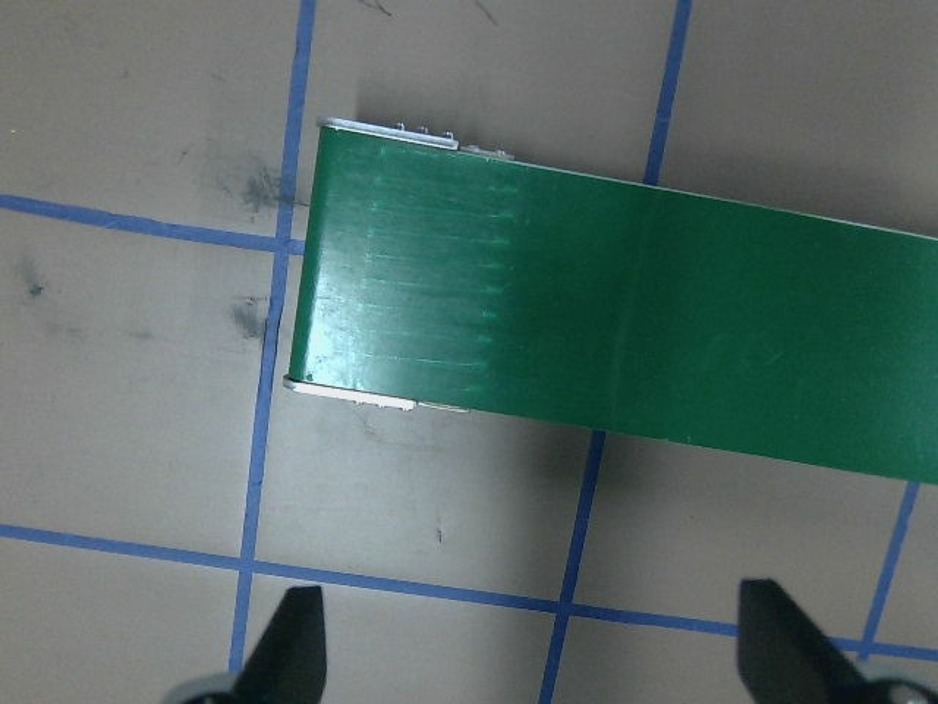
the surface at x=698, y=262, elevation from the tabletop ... 66 millimeters.
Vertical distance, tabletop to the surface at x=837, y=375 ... 67 millimeters.
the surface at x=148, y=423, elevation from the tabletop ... 0 millimeters.
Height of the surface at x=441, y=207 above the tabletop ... 65 millimeters.
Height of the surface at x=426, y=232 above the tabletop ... 65 millimeters.
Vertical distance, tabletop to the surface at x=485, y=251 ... 65 millimeters.
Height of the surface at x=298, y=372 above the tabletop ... 68 millimeters.
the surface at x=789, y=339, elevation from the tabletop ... 67 millimeters.
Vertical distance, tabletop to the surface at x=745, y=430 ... 69 millimeters.
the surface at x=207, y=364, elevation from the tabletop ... 0 millimeters.
